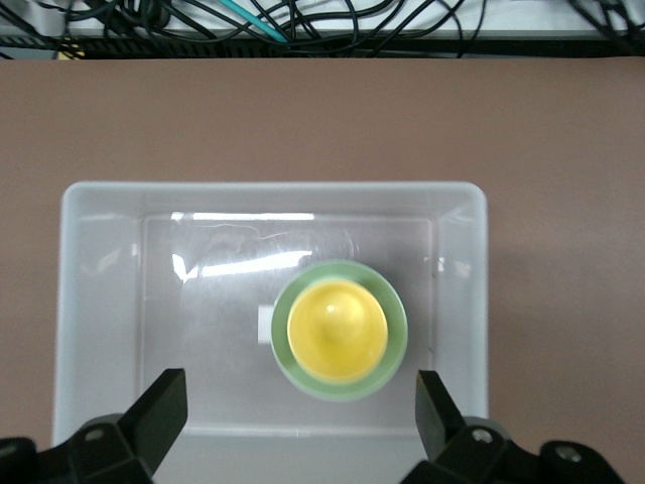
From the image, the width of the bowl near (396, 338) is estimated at 12 cm.
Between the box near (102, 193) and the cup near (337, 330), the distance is 22 cm.
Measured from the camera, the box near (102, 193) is 31 cm away.
